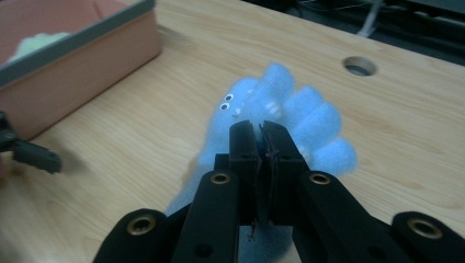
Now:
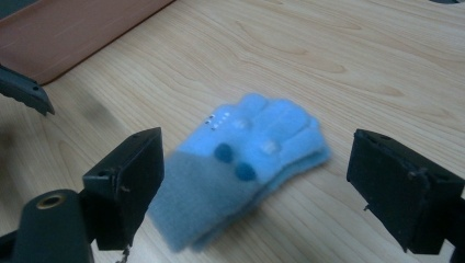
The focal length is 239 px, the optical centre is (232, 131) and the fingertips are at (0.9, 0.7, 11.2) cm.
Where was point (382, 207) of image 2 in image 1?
[339, 253]
